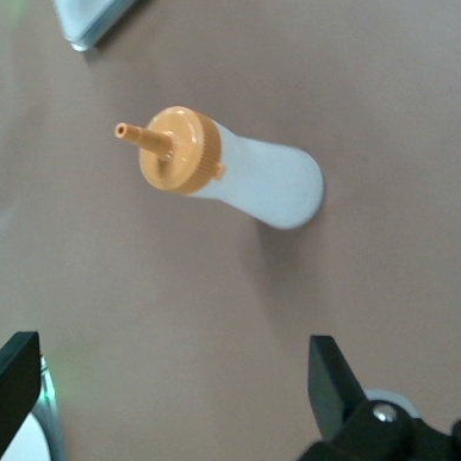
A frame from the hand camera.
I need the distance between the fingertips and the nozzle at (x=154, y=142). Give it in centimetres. about 13.6 cm
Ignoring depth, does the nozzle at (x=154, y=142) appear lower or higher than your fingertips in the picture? higher
